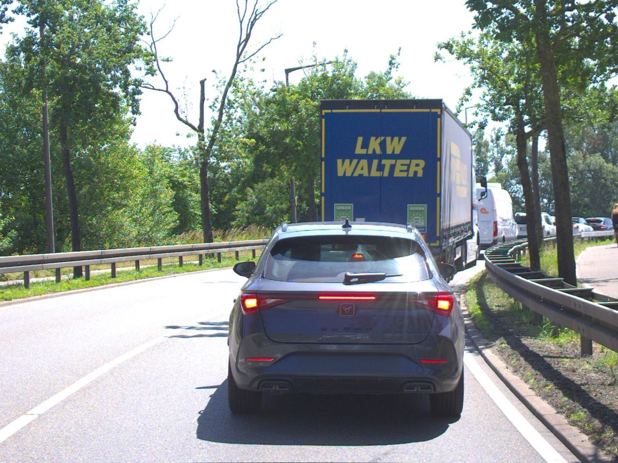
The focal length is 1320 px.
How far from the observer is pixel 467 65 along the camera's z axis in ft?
90.2

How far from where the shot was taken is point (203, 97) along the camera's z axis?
42.4 metres

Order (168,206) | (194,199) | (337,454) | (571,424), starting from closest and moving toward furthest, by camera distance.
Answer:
1. (337,454)
2. (571,424)
3. (168,206)
4. (194,199)

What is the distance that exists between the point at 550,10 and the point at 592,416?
11.0 metres

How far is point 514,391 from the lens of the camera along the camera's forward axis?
1159 cm

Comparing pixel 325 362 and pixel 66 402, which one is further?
pixel 66 402

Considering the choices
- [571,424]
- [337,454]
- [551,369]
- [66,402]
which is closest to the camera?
[337,454]

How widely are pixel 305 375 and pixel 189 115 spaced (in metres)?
34.6

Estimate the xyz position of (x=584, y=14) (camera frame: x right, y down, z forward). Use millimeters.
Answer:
(3955, -3096, 19035)

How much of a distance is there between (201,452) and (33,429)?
149 cm

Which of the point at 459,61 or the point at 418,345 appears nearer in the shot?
the point at 418,345

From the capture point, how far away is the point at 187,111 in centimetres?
4258

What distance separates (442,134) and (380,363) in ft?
62.5

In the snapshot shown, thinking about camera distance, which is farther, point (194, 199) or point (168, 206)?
point (194, 199)

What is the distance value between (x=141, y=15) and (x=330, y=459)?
24833 mm

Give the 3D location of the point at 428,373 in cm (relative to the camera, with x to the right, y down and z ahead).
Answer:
(79, 94, 882)

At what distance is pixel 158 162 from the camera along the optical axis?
53422mm

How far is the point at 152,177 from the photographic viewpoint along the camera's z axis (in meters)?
47.3

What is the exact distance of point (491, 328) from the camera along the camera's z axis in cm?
1654

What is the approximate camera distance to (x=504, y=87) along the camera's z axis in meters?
29.3

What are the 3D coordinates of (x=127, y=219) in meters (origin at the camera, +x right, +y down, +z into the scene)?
(-6.59, -0.44, 48.06)

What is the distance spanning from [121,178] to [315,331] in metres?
36.3

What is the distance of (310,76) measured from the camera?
5535cm
